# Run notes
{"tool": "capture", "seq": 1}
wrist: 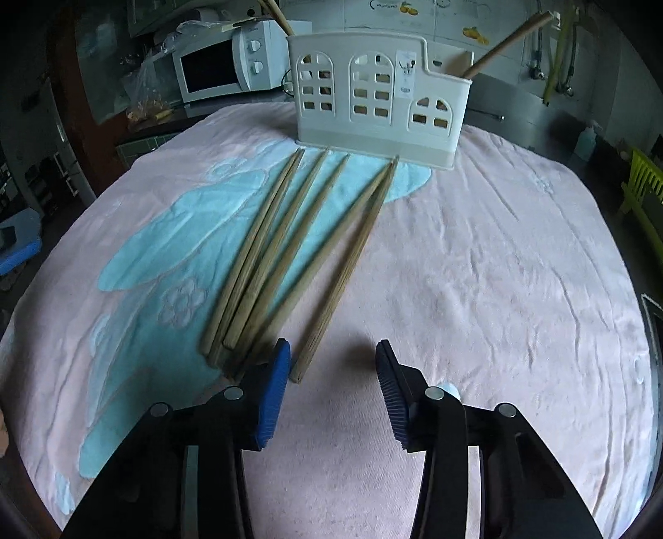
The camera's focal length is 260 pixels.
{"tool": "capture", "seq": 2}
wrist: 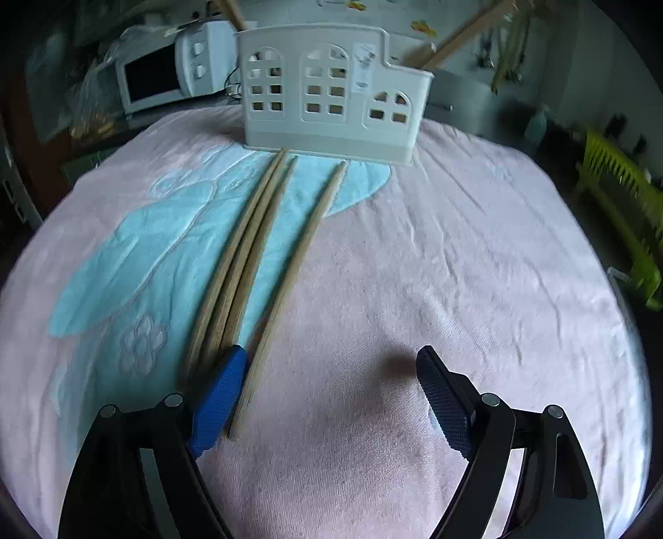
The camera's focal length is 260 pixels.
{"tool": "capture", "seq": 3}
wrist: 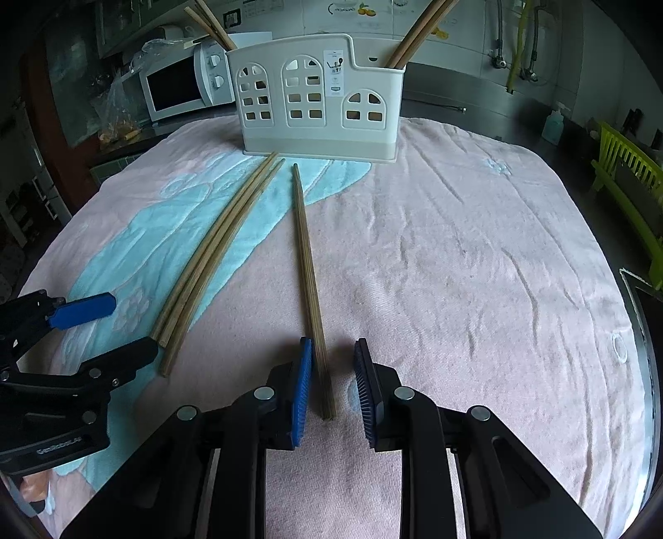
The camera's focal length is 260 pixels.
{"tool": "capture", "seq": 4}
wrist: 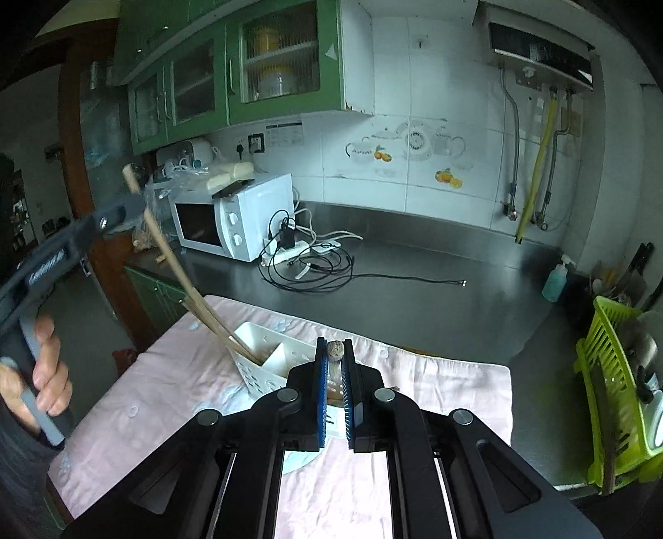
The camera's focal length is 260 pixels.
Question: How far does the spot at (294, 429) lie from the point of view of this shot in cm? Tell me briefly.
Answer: Maybe 6.6 cm.

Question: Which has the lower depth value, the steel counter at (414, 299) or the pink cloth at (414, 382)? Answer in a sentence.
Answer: The nearer one is the pink cloth.

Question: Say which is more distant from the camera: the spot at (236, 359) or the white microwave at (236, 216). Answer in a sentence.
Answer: The white microwave at (236, 216) is further away.

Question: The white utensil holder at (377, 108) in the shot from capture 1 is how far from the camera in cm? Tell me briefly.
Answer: Looks like 21.3 cm.

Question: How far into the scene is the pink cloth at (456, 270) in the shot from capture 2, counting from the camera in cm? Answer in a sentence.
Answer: That's 15.9 cm.

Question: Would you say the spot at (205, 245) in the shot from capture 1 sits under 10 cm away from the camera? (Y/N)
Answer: N

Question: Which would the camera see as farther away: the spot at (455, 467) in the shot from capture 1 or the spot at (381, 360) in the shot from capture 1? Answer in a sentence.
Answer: The spot at (381, 360) in the shot from capture 1 is the farther one.

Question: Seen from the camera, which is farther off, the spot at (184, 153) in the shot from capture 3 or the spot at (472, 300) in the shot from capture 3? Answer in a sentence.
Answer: The spot at (184, 153) in the shot from capture 3 is the farther one.

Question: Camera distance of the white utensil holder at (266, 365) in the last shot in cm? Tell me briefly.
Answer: Approximately 33.9 cm.

